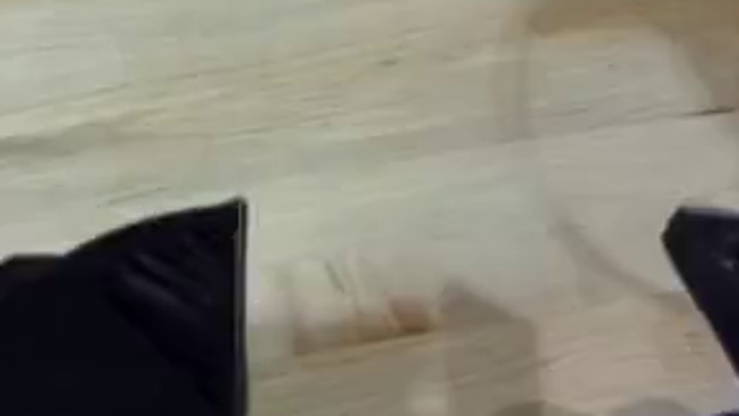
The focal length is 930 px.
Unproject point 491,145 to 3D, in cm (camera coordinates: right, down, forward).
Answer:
(6.4, -3.4, 51.4)

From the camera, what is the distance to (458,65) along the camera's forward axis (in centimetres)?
52.1

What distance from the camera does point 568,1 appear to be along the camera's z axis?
1.766 ft

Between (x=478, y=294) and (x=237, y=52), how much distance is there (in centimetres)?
18.2

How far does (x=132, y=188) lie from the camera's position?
0.482 metres

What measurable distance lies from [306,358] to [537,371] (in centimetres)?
11.7

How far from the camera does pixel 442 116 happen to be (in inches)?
20.22

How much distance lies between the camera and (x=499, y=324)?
49.4cm

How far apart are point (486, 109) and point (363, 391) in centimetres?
16.5

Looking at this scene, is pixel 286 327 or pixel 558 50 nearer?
pixel 286 327

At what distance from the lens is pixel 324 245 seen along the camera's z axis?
49.0 centimetres

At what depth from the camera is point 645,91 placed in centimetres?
53.3

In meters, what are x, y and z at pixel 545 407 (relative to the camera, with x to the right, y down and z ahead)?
(0.086, 0.098, 0.489)

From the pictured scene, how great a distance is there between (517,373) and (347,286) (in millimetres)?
95

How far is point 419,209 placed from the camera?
0.501 meters

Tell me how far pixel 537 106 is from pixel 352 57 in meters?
0.104

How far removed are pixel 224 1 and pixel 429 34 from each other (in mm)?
116

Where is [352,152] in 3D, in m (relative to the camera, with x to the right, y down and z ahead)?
(-0.009, -0.030, 0.502)

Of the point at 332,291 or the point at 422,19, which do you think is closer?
the point at 332,291

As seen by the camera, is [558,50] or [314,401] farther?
[558,50]

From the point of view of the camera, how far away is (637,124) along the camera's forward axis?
52.8 cm
